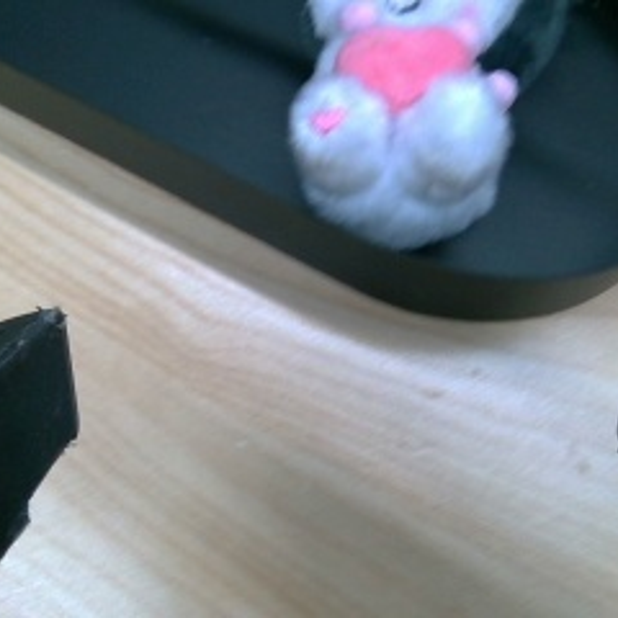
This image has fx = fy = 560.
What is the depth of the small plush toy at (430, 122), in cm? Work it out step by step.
Physical span ≈ 5.0 cm
Edges: (291, 115), (510, 127)
Span in the image = sqrt((510 - 291)^2 + (127 - 115)^2) = 219 px
Depth = focal length * physical span / span in the image = 560 * 5.0 / 219 = 12.8 cm
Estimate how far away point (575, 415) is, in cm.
14.9
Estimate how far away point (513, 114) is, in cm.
18.6
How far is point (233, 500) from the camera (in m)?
0.14
